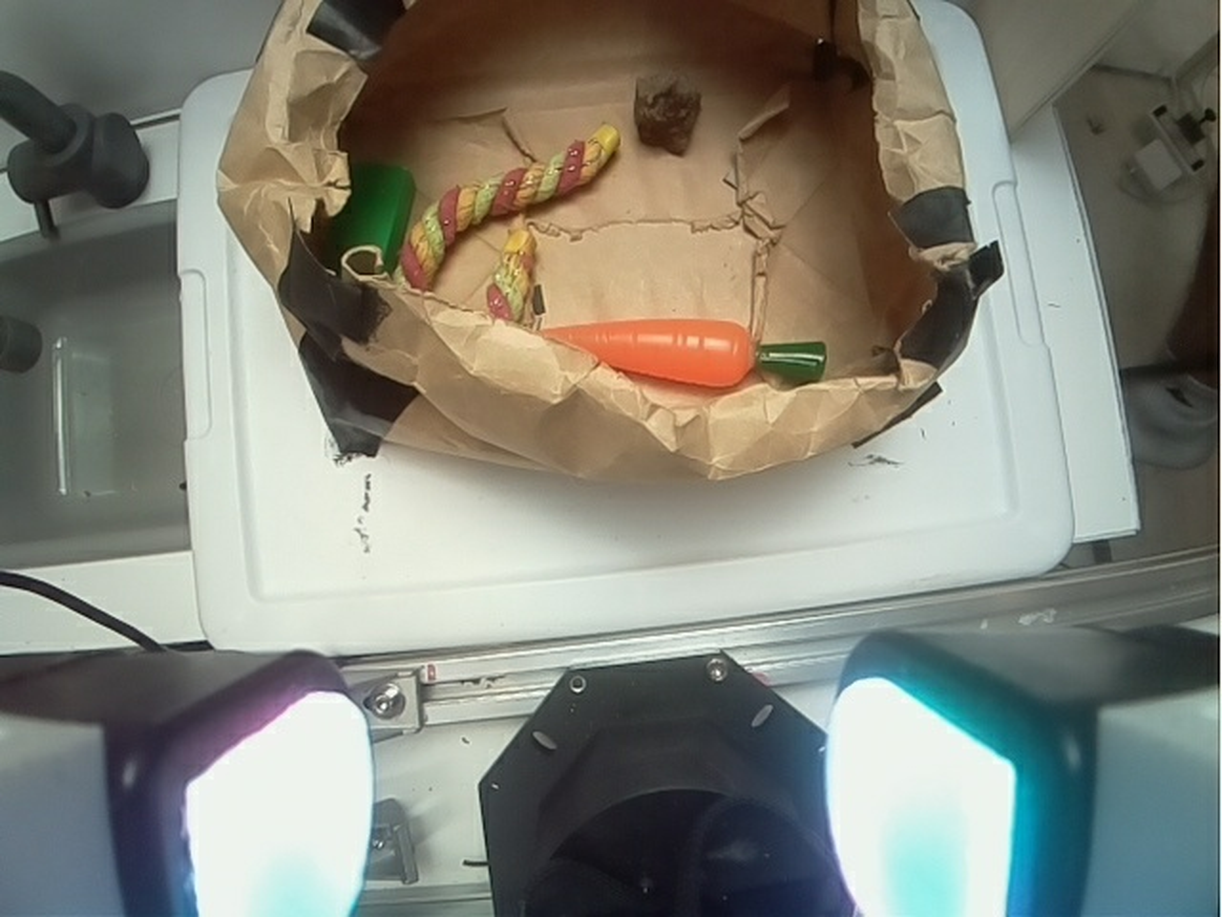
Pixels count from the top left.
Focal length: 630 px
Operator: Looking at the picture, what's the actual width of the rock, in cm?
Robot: 3.0 cm
